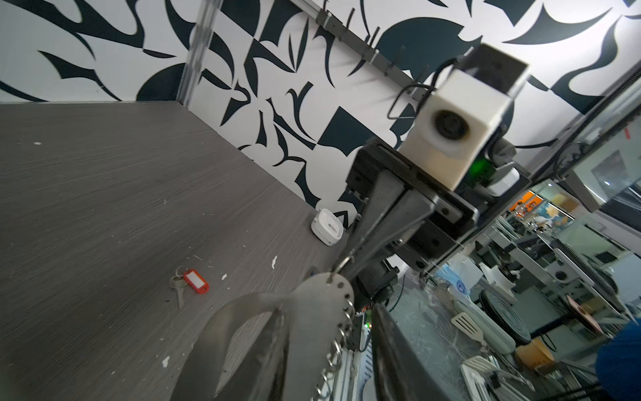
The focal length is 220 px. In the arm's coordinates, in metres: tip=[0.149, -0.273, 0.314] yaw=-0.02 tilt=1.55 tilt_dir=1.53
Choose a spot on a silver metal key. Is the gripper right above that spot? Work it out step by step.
Silver metal key: at (179, 290)
Where the gripper would land: below the image
Gap right in the image ≈ -0.092 m
Gap up in the image ≈ 0.185 m
Image right, in the arm's axes = (cos(yaw), sin(yaw)) = (cos(-0.02), sin(-0.02)) = (1.000, -0.020)
Image up, in the arm's axes = (-sin(yaw), cos(yaw)) = (0.020, 1.000)
Move = gap right × image right + gap up × image up = -0.092 × (1.000, -0.020) + 0.185 × (0.020, 1.000) = (-0.088, 0.187) m
Target = tip + move = (0.149, -0.273) + (-0.088, 0.187) = (0.061, -0.086) m
Length of the move = √((-0.088)² + 0.187²) = 0.207 m
Lined up (within 0.02 m)? 0.207 ≥ 0.02, so no
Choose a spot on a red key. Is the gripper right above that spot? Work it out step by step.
Red key: at (196, 281)
Where the gripper would land: below the image
Gap right in the image ≈ -0.076 m
Gap up in the image ≈ 0.207 m
Image right, in the arm's axes = (cos(yaw), sin(yaw)) = (cos(-0.02), sin(-0.02)) = (1.000, -0.020)
Image up, in the arm's axes = (-sin(yaw), cos(yaw)) = (0.020, 1.000)
Move = gap right × image right + gap up × image up = -0.076 × (1.000, -0.020) + 0.207 × (0.020, 1.000) = (-0.072, 0.209) m
Target = tip + move = (0.149, -0.273) + (-0.072, 0.209) = (0.077, -0.064) m
Length of the move = √((-0.072)² + 0.209²) = 0.221 m
Lined up (within 0.02 m)? 0.221 ≥ 0.02, so no
